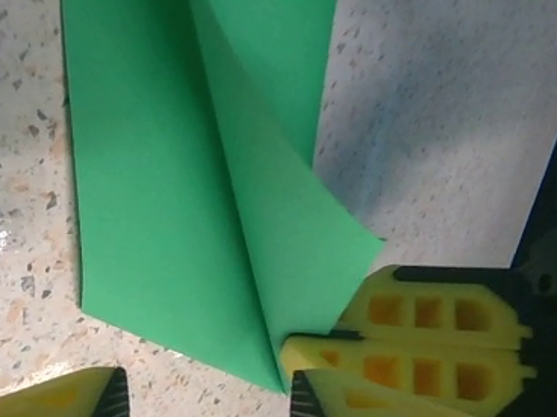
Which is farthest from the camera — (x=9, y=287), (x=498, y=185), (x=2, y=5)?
(x=498, y=185)

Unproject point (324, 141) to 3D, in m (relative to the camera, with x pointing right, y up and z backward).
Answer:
(0.015, 0.023, -0.201)

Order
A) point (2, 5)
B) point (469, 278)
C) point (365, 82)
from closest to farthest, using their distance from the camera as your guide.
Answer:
point (2, 5) < point (469, 278) < point (365, 82)

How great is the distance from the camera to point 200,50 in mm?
127

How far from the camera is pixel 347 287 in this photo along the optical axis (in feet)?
0.511

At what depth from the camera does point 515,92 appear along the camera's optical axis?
0.399 metres

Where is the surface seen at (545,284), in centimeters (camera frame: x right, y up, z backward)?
(8.5, -2.4, -20.2)

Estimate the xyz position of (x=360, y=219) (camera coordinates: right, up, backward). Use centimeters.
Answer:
(3.4, -0.4, -25.4)

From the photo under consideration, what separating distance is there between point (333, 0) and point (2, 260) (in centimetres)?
11.7

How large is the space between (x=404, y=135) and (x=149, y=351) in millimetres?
152

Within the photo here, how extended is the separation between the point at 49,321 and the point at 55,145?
0.040 metres

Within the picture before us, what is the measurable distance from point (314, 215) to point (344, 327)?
0.051m

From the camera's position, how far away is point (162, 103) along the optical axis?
12.6 cm

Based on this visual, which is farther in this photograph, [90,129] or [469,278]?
[469,278]

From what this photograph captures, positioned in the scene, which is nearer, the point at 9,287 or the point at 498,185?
the point at 9,287

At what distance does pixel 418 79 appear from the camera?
0.823 feet

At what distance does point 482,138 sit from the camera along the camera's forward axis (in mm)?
371

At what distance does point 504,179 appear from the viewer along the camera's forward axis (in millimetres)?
469

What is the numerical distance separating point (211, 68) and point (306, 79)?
0.174 feet

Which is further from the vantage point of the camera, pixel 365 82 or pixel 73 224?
pixel 365 82

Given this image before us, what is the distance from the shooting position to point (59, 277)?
0.122 meters

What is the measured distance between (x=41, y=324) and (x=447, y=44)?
8.36 inches

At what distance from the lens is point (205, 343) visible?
0.175 m
